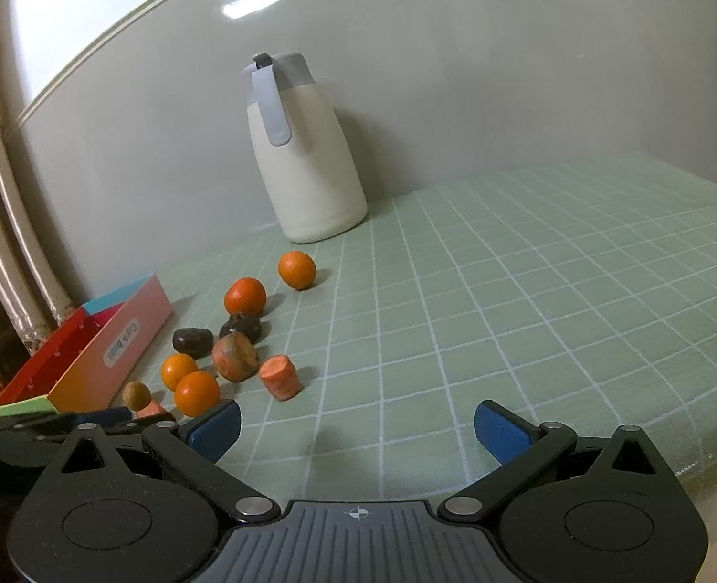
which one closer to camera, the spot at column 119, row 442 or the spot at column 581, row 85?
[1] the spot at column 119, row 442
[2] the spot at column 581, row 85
1
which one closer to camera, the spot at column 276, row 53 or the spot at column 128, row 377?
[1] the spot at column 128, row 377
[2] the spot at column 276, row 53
1
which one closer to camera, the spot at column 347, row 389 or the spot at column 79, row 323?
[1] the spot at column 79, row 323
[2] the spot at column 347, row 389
2
